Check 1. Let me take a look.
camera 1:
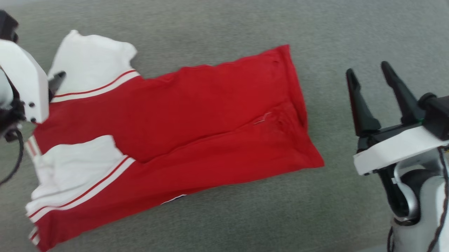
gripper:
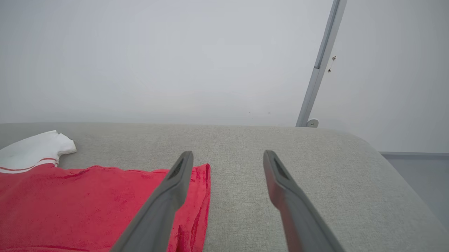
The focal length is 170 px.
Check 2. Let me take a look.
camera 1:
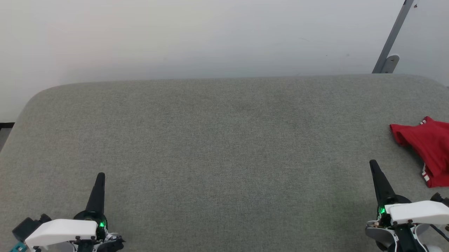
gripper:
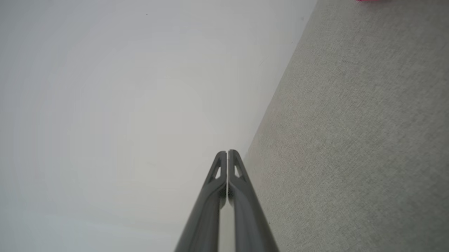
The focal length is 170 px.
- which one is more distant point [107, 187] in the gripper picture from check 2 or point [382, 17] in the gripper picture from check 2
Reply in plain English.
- The farther one is point [107, 187] in the gripper picture from check 2.
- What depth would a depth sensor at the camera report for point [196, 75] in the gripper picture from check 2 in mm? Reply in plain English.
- I'd say 550 mm.
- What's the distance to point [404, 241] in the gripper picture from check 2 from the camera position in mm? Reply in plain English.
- Roughly 114 mm.
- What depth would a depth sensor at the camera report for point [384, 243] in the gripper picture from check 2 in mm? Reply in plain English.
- Point [384, 243] in the gripper picture from check 2 sits about 125 mm away.
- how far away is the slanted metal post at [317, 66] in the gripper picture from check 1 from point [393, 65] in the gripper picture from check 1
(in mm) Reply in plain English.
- Around 262 mm.
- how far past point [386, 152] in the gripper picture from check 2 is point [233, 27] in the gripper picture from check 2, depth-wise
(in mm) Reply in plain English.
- 365 mm behind.
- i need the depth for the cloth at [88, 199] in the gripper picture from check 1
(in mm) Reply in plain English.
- That's 250 mm.
